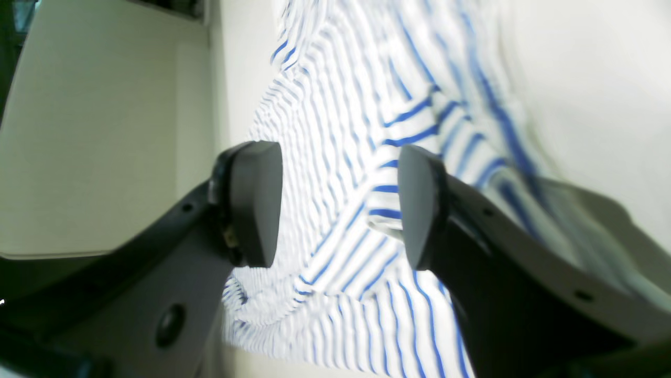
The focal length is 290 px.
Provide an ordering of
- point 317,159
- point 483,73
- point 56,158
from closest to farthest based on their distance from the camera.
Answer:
point 483,73
point 317,159
point 56,158

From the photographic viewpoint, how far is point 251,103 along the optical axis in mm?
561

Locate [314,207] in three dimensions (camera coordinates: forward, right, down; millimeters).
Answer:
(334, -26, 21)

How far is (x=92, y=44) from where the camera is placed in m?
0.75

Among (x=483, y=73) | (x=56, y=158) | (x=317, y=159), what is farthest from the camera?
(x=56, y=158)

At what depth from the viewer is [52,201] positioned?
61.2cm

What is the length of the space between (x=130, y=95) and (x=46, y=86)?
0.545 feet

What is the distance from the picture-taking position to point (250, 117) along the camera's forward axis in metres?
0.56

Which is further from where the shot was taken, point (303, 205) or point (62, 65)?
point (62, 65)

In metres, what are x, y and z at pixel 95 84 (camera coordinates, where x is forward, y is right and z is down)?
(0.725, -0.616, -0.267)

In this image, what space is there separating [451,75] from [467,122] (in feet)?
0.12

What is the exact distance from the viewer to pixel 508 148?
0.16 m

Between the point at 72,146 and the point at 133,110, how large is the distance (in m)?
0.17

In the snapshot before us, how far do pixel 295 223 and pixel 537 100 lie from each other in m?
0.28

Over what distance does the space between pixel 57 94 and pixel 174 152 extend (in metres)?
0.28

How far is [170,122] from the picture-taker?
805 millimetres

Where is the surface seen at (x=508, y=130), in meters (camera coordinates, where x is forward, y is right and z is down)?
(0.164, 0.098, -0.034)

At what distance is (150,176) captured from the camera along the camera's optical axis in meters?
0.73

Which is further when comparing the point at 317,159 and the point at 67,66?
the point at 67,66

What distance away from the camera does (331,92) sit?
315mm

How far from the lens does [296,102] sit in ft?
1.26

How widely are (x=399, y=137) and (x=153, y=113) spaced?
2.632 ft

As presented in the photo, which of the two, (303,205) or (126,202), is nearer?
(303,205)
